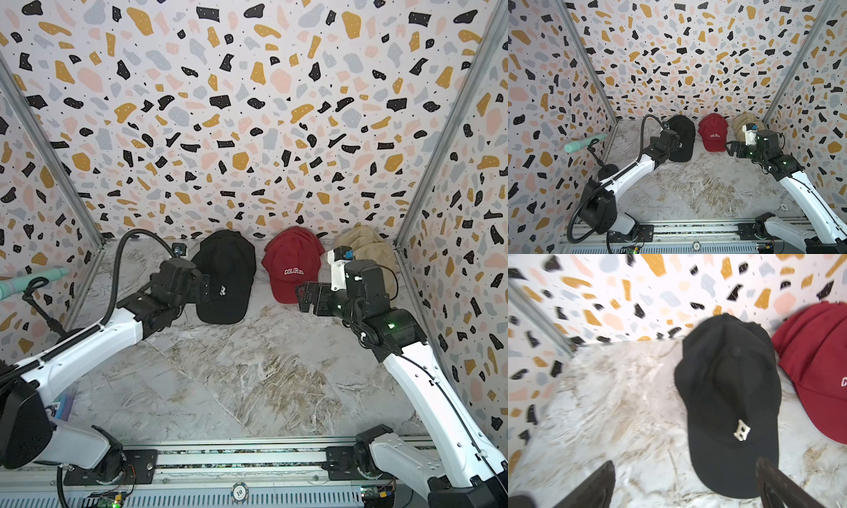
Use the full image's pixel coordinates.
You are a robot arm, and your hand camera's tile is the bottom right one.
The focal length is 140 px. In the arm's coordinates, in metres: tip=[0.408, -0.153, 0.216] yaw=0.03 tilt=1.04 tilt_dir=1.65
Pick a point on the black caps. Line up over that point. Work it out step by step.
Black caps: at (726, 386)
Where the gripper would land: (694, 477)
Gap right in the picture: about 0.058 m
Gap up in the picture: about 0.114 m
Picture right, in the arm's axes = (cos(yaw), sin(yaw)) = (cos(0.03), sin(0.03)) = (1.000, 0.030)
Picture up, in the arm's axes = (-sin(yaw), cos(yaw)) = (-0.030, 1.000)
Move = gap right * picture right + gap up * picture up = 0.058 * (1.000, 0.030) + 0.114 * (-0.030, 1.000) = (0.055, 0.116) m
Goal = tip + move = (0.408, -0.153) + (0.055, 0.116) = (0.463, -0.037) m
Distance to move = sqrt(0.055^2 + 0.116^2) = 0.128 m
Lined up before moving (within 0.02 m)? 0.128 >= 0.02, so no
